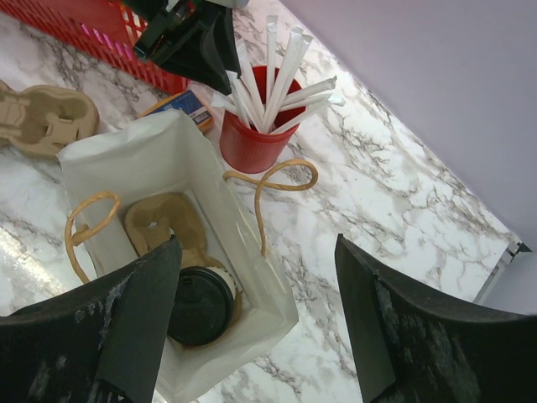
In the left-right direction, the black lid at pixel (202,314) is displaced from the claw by 7.1cm left.
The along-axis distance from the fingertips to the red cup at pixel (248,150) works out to 28.7cm.
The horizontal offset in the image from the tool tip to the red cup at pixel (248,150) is 2.4cm left.
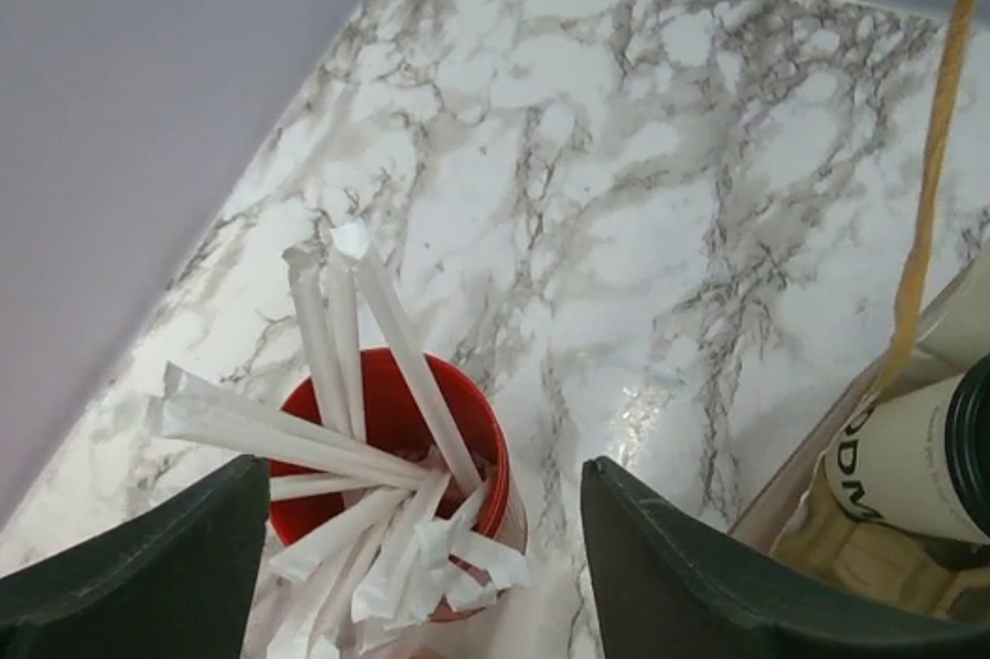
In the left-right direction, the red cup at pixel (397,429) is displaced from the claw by 2.3cm left.
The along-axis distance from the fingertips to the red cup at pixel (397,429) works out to 14.6cm.
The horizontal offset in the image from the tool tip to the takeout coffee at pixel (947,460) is 20.6cm right.
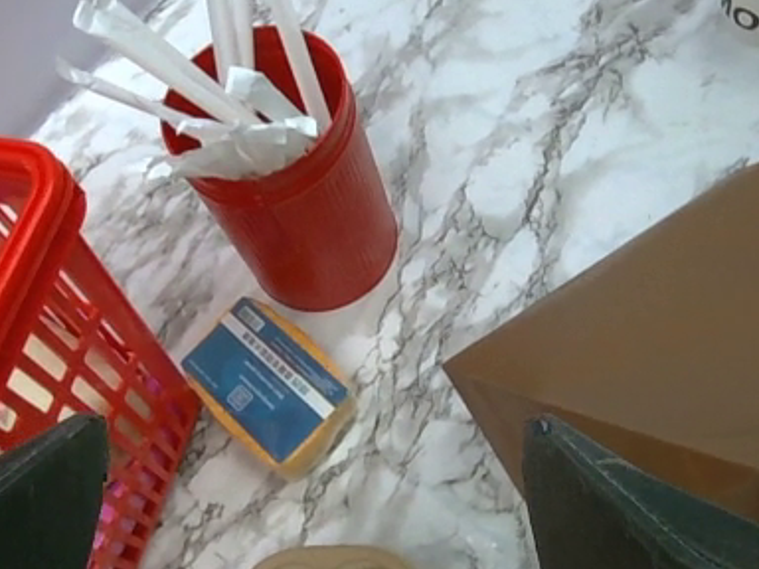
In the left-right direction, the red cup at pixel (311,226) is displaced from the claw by 1.3cm left.
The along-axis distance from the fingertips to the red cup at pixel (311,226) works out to 24.7cm.
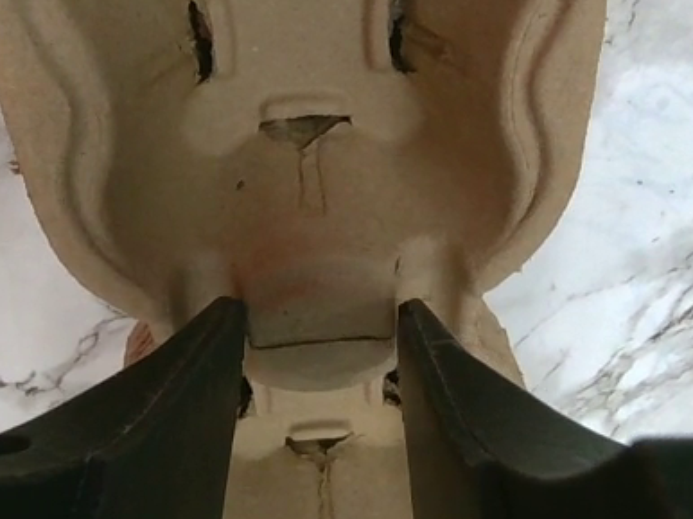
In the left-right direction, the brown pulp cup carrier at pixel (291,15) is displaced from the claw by 0.6cm left.
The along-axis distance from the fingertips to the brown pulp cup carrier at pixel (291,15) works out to 4.9cm.
